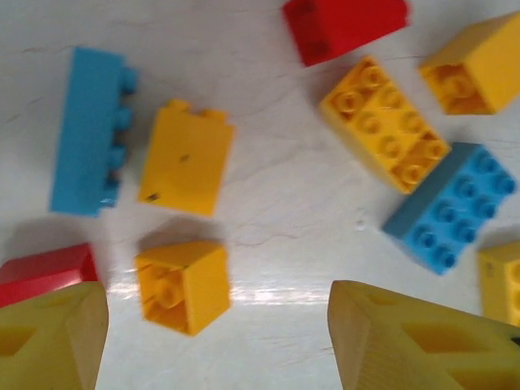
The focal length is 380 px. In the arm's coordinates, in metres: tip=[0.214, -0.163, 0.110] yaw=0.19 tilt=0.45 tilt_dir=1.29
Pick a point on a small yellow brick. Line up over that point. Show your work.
Small yellow brick: pixel (183, 285)
Spot straight below the gripper: (174, 219)
Offset right in the picture ~ 0.001 m
Offset up in the picture ~ -0.024 m
Picture right, in the arm's axes = (cos(yaw), sin(yaw)) = (cos(0.19), sin(0.19)) = (0.982, 0.189)
Picture up, in the arm's axes = (-sin(yaw), cos(yaw)) = (-0.189, 0.982)
Move = offset right * picture right + offset up * picture up = 0.001 * (0.982, 0.189) + (-0.024) * (-0.189, 0.982) = (0.006, -0.023) m
Goal = tip + move = (0.214, -0.163) + (0.006, -0.023) = (0.220, -0.186) m
Distance to move = sqrt(0.006**2 + (-0.023)**2) = 0.024 m
Lined up to begin with (within 0.02 m)? 0.024 >= 0.02, so no
